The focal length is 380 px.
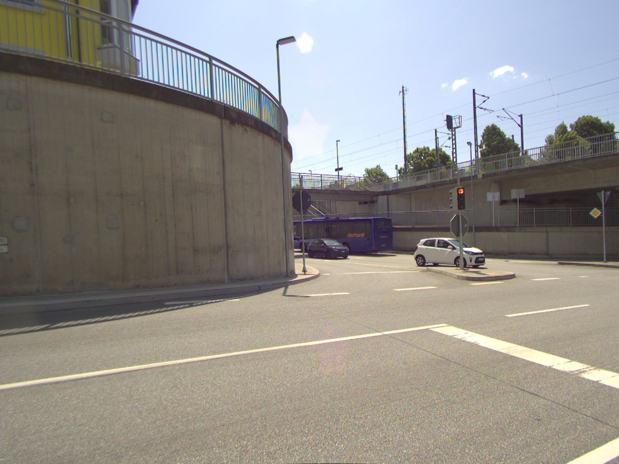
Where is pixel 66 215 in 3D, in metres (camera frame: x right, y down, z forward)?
(-5.03, -0.33, 8.27)

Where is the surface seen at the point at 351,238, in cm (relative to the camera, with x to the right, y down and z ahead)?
(360, 51, 3195)

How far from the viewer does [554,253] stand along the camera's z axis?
25.4 meters

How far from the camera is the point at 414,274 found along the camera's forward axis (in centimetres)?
1370

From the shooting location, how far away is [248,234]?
39.7 ft

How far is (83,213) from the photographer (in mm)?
8478

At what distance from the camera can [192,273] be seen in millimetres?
10174

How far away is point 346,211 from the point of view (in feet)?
147

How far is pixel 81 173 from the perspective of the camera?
846 centimetres

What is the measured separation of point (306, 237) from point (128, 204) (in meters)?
28.1

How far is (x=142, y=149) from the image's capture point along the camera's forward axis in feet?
30.6

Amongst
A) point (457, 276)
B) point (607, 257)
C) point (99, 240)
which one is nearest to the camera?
point (99, 240)

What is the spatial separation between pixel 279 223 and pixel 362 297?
647 centimetres

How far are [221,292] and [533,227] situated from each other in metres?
25.3

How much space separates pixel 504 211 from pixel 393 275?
2099 cm

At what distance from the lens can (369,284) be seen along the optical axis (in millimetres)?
10808

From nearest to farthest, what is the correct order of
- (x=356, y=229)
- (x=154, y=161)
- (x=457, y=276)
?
(x=154, y=161) < (x=457, y=276) < (x=356, y=229)

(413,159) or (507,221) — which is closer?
(507,221)

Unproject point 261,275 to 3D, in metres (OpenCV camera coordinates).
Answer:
(-1.55, 1.38, 12.60)

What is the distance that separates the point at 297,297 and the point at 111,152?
521 cm

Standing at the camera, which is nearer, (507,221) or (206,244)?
(206,244)

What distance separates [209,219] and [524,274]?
11072mm
